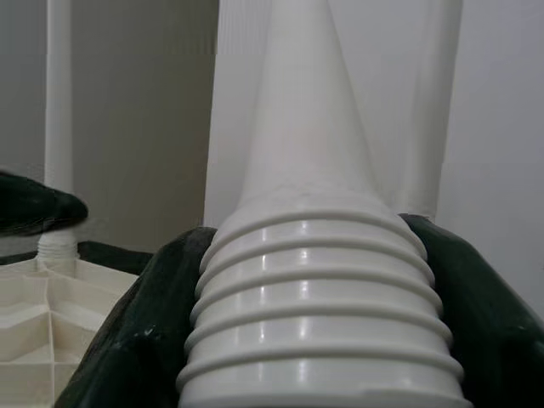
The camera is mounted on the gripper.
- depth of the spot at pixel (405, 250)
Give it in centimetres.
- 6.2 centimetres
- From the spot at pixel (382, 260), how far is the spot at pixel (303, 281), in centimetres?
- 1.5 centimetres
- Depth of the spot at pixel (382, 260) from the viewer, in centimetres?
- 6.0 centimetres
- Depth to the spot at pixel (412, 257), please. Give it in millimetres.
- 62 millimetres
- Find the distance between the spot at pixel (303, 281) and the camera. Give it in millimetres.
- 57 millimetres
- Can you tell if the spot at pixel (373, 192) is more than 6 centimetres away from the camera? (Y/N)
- Y
